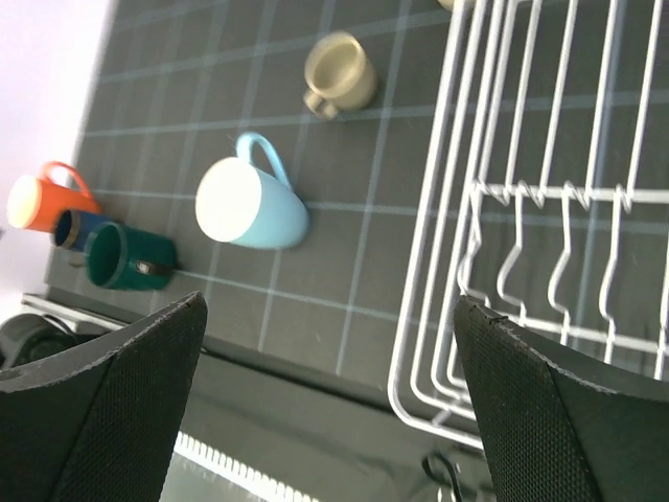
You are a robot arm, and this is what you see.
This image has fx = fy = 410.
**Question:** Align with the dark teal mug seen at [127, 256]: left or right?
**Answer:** left

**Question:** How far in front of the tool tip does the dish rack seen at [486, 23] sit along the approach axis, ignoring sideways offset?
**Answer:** about 35.6cm

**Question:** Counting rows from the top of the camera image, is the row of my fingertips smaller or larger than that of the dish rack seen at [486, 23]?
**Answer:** larger

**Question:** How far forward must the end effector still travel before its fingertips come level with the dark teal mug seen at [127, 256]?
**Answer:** about 23.9cm

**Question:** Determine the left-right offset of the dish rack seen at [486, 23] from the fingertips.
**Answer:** right: 15.2cm

